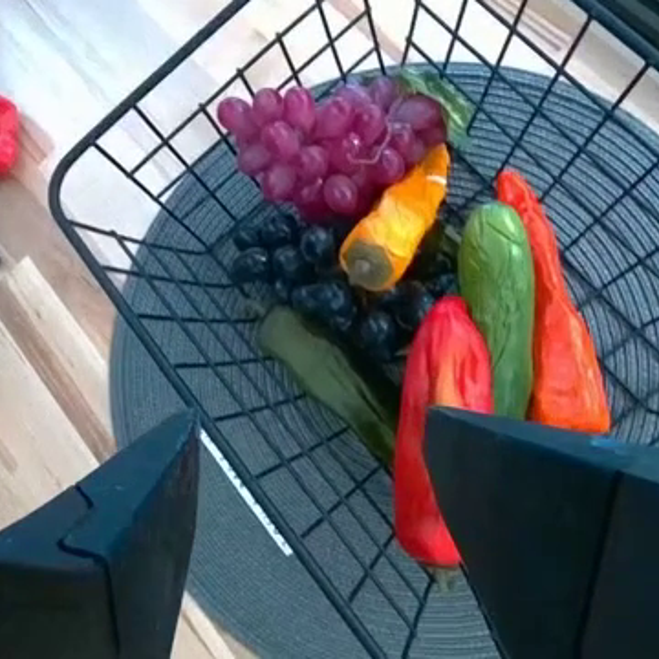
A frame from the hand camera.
Question: gripper axis vs the small green vegetable near (495, 266): inside 40 millimetres?
Answer: nope

Question: How far does the hand need to go straight ahead to be even with the small green vegetable near (495, 266)? No need to be exact.
Answer: That'd be 177 millimetres.

